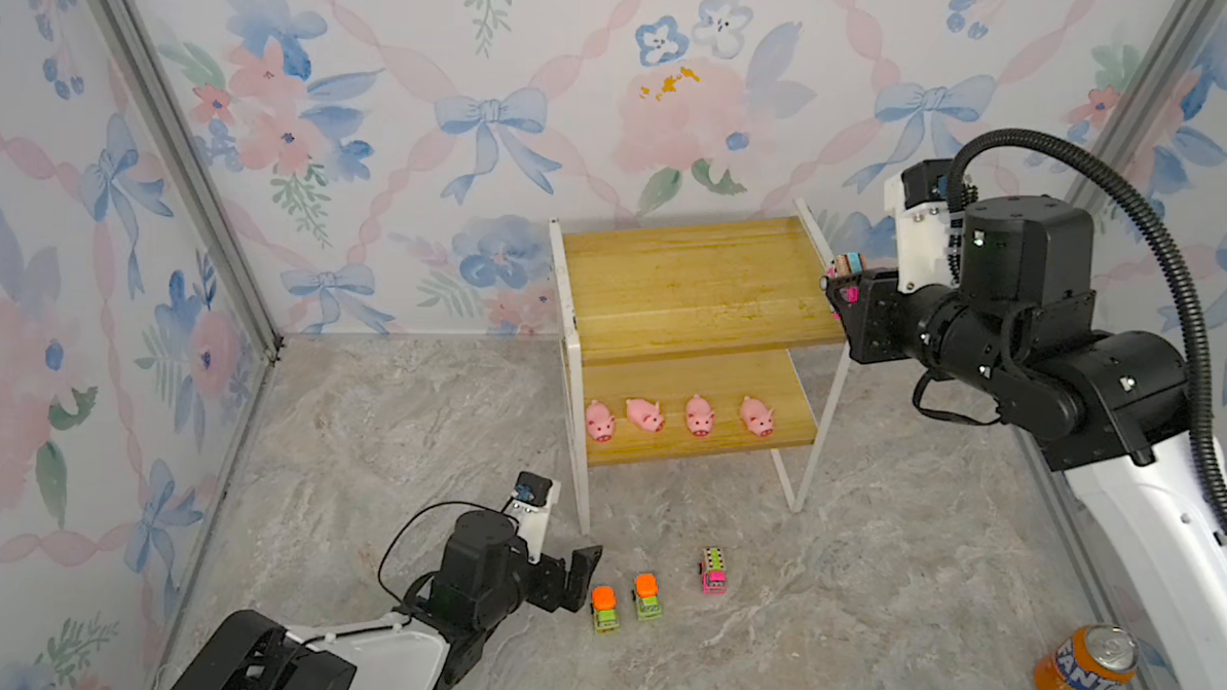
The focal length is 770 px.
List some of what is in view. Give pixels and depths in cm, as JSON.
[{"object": "pink toy pig", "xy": [756, 416], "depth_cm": 89.7}, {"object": "pink green toy truck", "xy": [715, 581], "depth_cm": 94.4}]
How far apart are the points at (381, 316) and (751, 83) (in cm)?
65.4
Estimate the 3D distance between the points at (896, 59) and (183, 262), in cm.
95.1
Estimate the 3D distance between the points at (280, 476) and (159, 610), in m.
0.220
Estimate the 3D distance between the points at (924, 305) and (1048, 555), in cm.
61.3
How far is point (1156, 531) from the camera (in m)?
0.420
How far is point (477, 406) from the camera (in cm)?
114.5
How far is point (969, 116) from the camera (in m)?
0.970
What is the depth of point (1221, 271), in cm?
83.6
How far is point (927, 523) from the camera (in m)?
1.017
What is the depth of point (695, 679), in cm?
89.0
